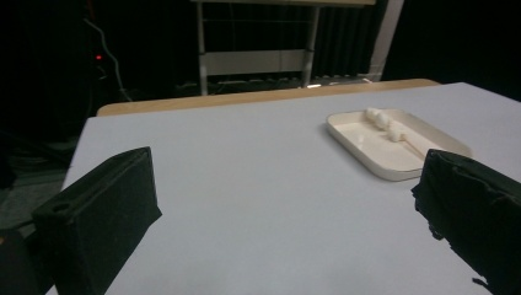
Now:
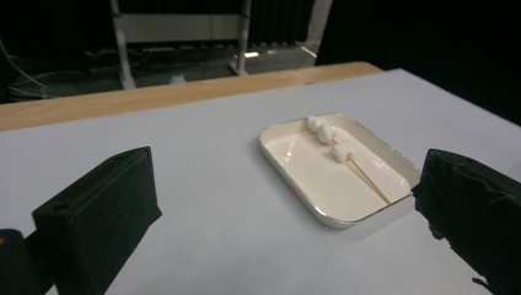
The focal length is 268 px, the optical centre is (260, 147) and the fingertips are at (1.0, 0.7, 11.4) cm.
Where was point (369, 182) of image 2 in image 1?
[420, 155]
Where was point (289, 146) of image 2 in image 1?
[351, 130]
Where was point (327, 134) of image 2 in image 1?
[383, 120]
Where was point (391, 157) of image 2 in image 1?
[441, 138]
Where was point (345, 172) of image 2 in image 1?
[399, 149]
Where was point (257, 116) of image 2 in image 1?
[324, 110]
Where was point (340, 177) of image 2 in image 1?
[394, 152]
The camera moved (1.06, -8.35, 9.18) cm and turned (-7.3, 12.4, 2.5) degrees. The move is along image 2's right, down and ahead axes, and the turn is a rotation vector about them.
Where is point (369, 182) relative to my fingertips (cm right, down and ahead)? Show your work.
Match in image 1: (420, 155)
Lens distortion: small
Without the rotation = (420, 155) rotated by (7.3, -12.4, -2.5) degrees = (349, 116)
Disparity in y = 116 - 182 = -66 px
Pixels from centre = 116 - 147 = -31 px
Depth = (focal length · move down - pixels from centre · move ahead) / disparity = (268 · (-8.35) - (-31) · 9.18) / (-66) = (-2237.8 - (-284.58)) / (-66) = -1953.22 / (-66) = 29.6 cm
Right of the camera = (x - centre x) · depth / focal length = (369 - 260) · 29.6 / 268 = 12.0 cm
Down from the camera = (y - centre y) · depth / focal length = (182 - 147) · 29.6 / 268 = 3.9 cm
Offset = (right, down, depth) - fingertips = (12.0, 3.9, 29.6) - (1.0, 0.7, 11.4) = (11.0, 3.2, 18.2) cm
If I closed now, would that point be between the fingertips? no
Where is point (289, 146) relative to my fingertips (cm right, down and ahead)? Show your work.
Match in image 1: (351, 130)
Lens distortion: small
Without the rotation = (351, 130) rotated by (7.3, -12.4, -2.5) degrees = (289, 94)
Disparity in y = 94 - 146 = -52 px
Pixels from centre = 94 - 147 = -53 px
Depth = (focal length · move down - pixels from centre · move ahead) / disparity = (268 · (-8.35) - (-53) · 9.18) / (-52) = (-2237.8 - (-486.54)) / (-52) = -1751.26 / (-52) = 33.7 cm
Right of the camera = (x - centre x) · depth / focal length = (289 - 260) · 33.7 / 268 = 3.6 cm
Down from the camera = (y - centre y) · depth / focal length = (146 - 147) · 33.7 / 268 = -0.1 cm
Offset = (right, down, depth) - fingertips = (3.6, -0.1, 33.7) - (1.0, 0.7, 11.4) = (2.6, -0.8, 22.3) cm
If I closed now, would that point be between the fingertips? no
